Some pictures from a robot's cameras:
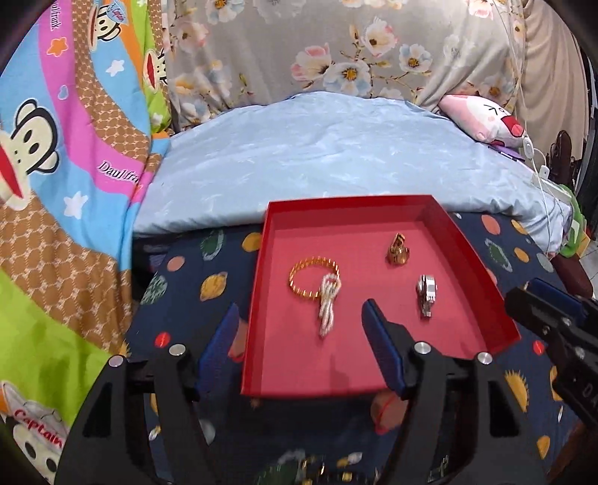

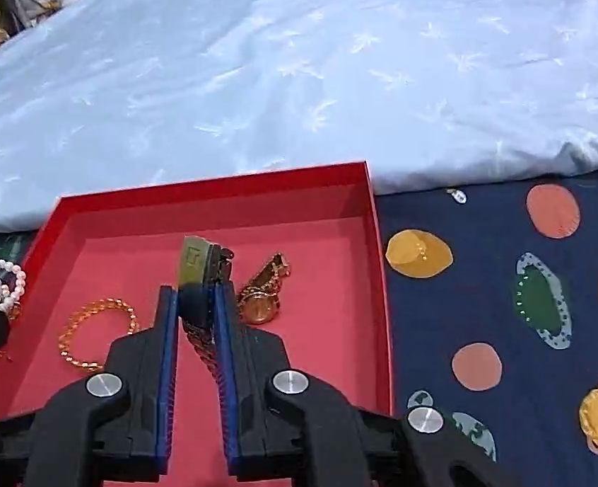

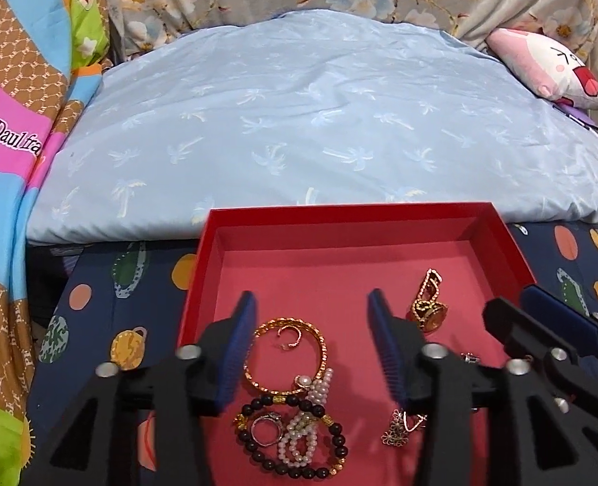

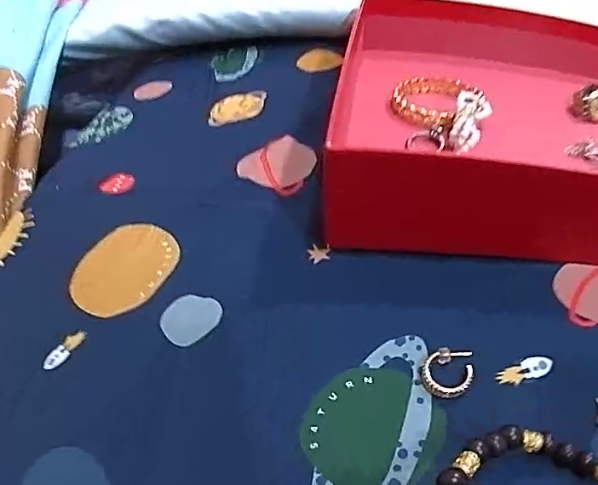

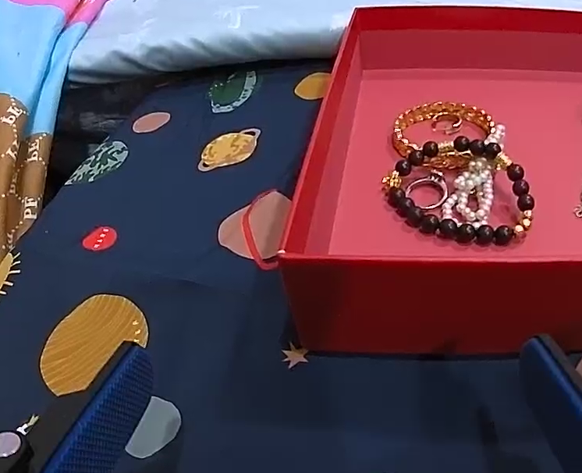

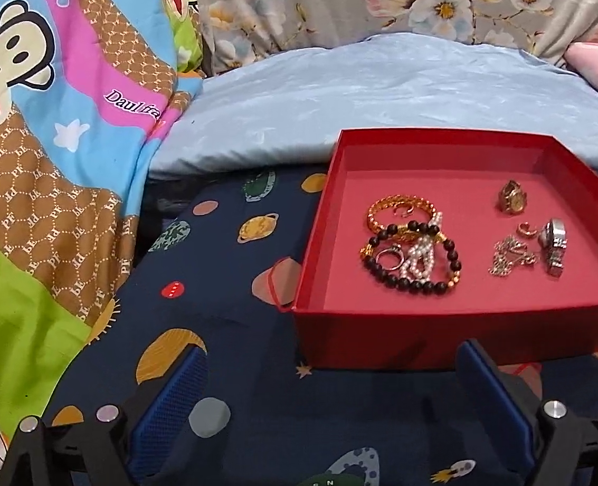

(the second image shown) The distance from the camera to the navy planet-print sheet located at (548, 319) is 9.4 inches.
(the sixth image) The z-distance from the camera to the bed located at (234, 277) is 9.5 inches.
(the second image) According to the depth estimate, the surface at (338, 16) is 20.0 inches from the camera.
